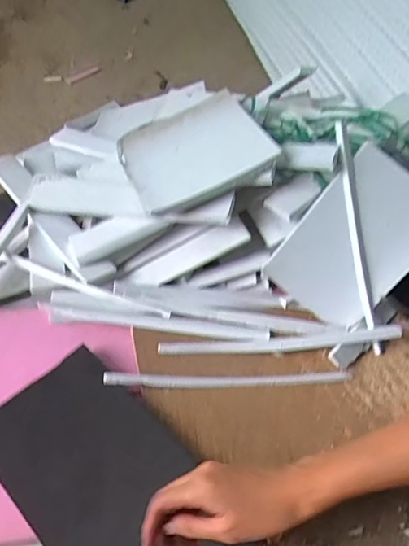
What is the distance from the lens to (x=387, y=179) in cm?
60.9

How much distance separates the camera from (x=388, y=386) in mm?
560

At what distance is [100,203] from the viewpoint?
656 millimetres

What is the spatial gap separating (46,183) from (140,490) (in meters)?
0.441

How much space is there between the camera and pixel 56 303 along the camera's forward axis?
582mm

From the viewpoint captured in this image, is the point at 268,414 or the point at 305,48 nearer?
the point at 268,414

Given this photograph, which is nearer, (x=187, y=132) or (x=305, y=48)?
(x=187, y=132)

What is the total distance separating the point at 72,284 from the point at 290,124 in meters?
0.357

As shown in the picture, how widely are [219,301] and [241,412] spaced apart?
0.496 ft

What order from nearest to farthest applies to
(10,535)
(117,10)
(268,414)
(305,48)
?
(10,535), (268,414), (305,48), (117,10)

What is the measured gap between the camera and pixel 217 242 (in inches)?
24.39

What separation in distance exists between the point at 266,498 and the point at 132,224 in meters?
0.397

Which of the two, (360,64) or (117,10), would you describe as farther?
(117,10)

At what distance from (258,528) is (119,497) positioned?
16.5 cm

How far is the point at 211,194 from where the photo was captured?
23.77 inches

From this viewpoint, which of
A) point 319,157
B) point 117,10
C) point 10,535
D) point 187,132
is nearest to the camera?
point 10,535

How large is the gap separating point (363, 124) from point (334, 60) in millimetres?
328

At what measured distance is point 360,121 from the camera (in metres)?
0.673

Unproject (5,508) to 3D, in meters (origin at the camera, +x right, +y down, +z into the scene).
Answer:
(-0.187, 0.221, 0.429)

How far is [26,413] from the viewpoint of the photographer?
486mm

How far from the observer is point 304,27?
3.306ft

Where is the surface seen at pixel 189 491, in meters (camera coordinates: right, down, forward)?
(-0.011, 0.163, 0.346)

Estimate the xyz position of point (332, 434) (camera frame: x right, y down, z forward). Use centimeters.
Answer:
(14.0, 17.7, 51.3)
